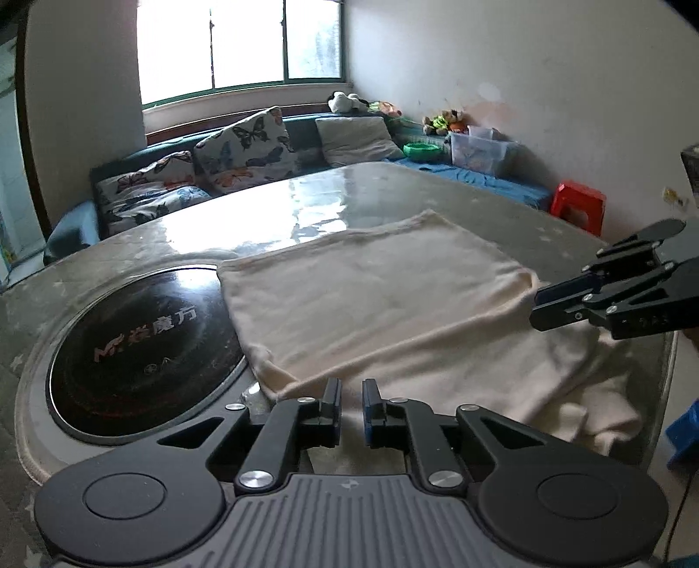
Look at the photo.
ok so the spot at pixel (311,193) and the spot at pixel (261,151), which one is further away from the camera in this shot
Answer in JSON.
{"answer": "spot at pixel (261,151)"}
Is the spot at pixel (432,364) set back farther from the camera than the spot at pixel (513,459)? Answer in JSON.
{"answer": true}
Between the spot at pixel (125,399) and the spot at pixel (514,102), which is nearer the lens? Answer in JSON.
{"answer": "spot at pixel (125,399)"}
